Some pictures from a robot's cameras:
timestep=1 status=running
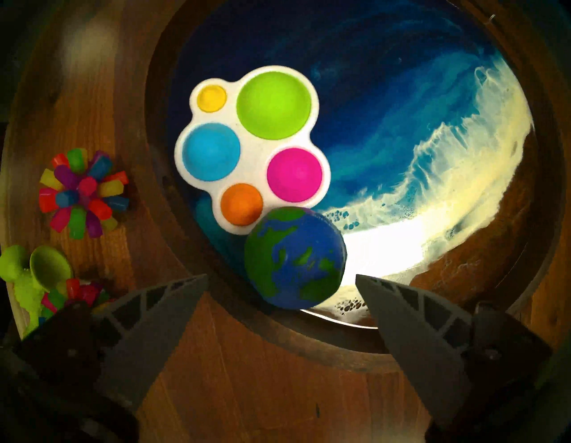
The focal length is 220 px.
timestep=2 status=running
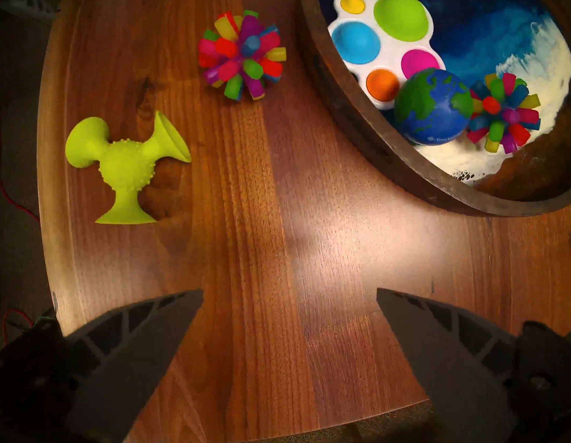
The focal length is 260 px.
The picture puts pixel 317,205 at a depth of two hundred fifty millimetres.
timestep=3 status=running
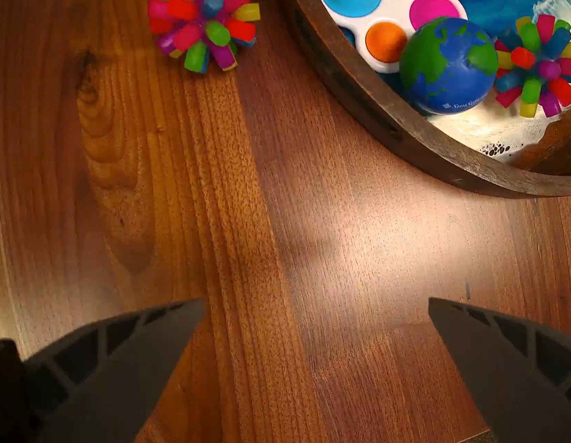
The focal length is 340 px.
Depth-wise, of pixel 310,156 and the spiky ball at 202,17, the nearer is the spiky ball at 202,17.
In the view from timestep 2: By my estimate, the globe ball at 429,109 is one hundred eighty-two millimetres from the camera.
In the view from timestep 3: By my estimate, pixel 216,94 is two hundred fifty-five millimetres from the camera.
